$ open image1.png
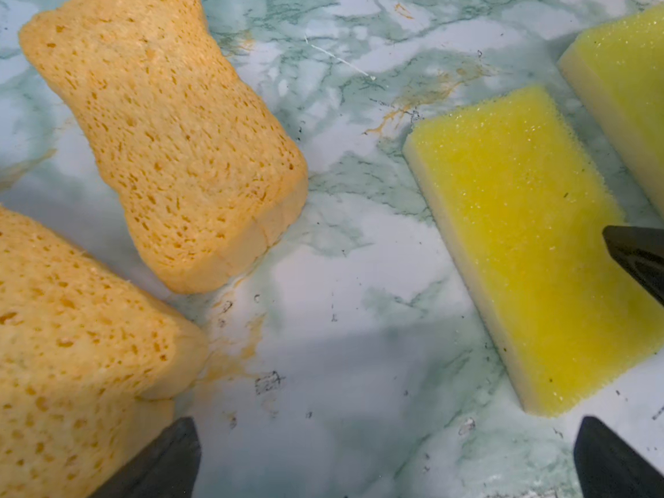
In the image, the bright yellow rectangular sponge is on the right.
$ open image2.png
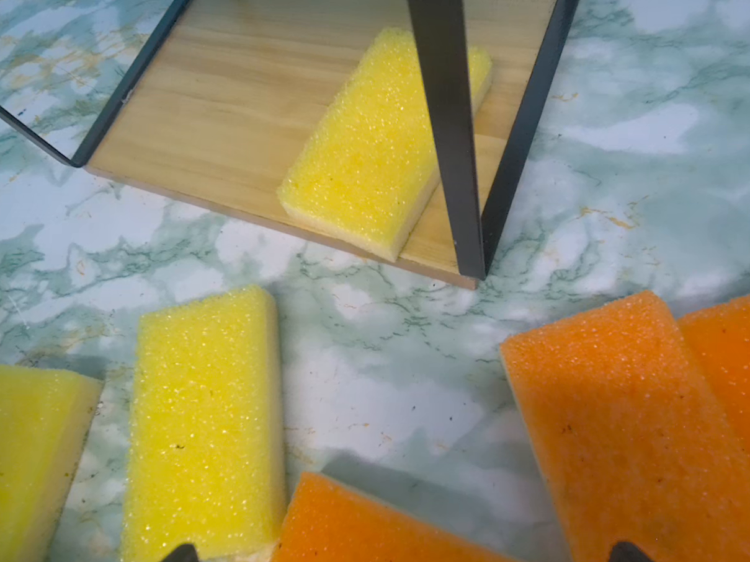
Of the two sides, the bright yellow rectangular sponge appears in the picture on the left.
